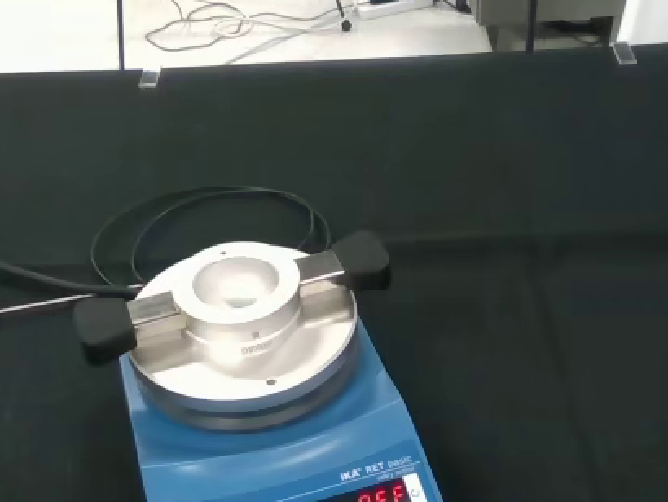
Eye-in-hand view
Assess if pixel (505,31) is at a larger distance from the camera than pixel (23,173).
yes
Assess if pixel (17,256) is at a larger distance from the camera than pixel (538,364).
yes
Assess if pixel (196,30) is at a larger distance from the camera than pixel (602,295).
yes
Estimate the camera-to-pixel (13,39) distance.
116.3 in
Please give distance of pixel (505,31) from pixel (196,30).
36.0 in
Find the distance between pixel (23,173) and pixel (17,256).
4.9 in
